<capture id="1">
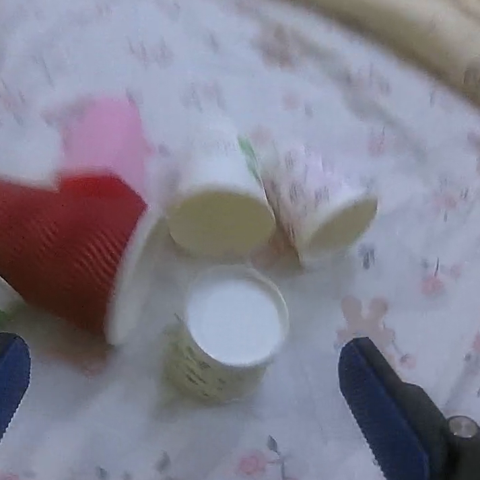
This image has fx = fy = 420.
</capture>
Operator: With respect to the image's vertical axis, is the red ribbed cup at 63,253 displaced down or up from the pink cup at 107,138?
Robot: down
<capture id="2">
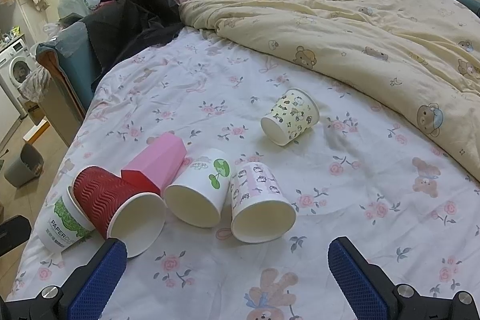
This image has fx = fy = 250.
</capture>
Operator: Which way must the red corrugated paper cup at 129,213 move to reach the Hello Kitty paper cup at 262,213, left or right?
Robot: right
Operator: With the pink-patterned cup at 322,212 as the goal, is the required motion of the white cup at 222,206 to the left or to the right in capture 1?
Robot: right
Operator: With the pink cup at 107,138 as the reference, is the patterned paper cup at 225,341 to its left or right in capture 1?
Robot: right
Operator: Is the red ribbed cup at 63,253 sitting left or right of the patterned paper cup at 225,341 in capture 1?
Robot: left
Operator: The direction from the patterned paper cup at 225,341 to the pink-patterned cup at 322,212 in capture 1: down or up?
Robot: up
